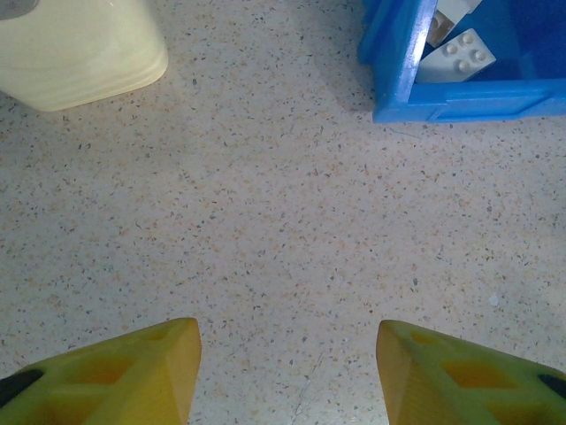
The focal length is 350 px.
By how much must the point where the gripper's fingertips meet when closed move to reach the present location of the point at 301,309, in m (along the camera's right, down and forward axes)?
(0.012, 0.038, 0.163)

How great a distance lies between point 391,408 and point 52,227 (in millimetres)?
264

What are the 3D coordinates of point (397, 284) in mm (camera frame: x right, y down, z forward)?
(87, 55, 262)

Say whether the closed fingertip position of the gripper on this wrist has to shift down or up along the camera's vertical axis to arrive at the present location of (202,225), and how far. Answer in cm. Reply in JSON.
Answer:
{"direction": "up", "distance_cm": 2.4}

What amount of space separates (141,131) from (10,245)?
12.7 cm

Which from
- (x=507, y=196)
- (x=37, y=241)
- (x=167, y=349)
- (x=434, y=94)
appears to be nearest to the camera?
(x=167, y=349)

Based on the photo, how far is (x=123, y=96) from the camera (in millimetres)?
269

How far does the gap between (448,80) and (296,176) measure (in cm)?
13.9

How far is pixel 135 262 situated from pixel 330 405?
176 mm

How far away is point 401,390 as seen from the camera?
0.075 metres

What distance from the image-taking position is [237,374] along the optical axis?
24.7 centimetres

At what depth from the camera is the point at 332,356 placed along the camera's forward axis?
25.3 centimetres

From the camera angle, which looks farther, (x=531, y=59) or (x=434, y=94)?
(x=531, y=59)

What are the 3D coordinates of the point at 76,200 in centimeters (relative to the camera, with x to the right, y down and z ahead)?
(-15.6, -0.9, 25.7)

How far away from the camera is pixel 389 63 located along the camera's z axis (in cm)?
24.1

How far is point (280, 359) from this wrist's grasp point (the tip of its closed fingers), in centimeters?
17.3

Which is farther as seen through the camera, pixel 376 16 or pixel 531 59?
pixel 531 59

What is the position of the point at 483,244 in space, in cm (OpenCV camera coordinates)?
(15.8, 2.6, 26.9)

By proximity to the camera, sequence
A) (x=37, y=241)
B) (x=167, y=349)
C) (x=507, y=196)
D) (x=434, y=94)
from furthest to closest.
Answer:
(x=507, y=196) > (x=37, y=241) > (x=434, y=94) > (x=167, y=349)

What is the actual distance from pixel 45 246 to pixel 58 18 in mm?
157

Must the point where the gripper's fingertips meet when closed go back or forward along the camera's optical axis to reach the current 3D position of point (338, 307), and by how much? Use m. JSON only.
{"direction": "forward", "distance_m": 0.164}

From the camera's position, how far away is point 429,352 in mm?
70

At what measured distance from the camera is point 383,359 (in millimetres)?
89

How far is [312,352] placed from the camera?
25.2 centimetres

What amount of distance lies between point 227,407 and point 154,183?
17.2 centimetres

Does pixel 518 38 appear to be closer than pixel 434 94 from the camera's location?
No

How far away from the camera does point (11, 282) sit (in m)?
0.247
